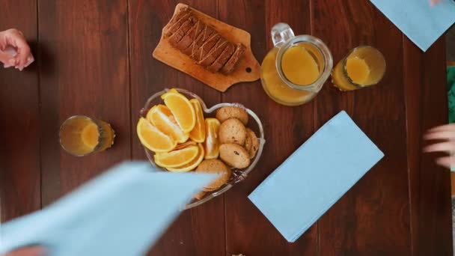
What's the real length of the folded blue napkin at (316, 176), longest dimension, in mm? No need to be exact. Number only.
=> 285
Give me the width of the glass bowl at (210, 114), please. Use mm. No need to be exact. Number only.
=> 259
Give your best guess for how wide the glass pitcher at (295, 66) is. Use mm. No need to be exact. Number only.
=> 142
need width of the folded blue napkin at (316, 176)
Use mm. No need to be exact. Number only.
=> 142
For my lab report, what is the width of the orange slice at (180, 109), in mm? No need to be exact. Number only.
=> 42
